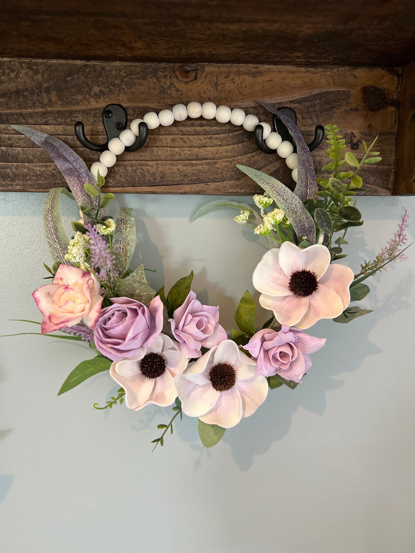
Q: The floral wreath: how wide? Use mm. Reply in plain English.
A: It measures about 412 millimeters.
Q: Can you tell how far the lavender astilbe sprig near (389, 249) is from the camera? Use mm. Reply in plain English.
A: 437 millimeters or so.
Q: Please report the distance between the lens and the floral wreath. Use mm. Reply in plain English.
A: 433 millimeters.
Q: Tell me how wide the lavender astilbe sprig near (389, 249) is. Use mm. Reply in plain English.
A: Approximately 25 millimeters.
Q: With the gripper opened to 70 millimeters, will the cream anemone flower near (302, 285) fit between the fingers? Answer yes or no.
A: No.
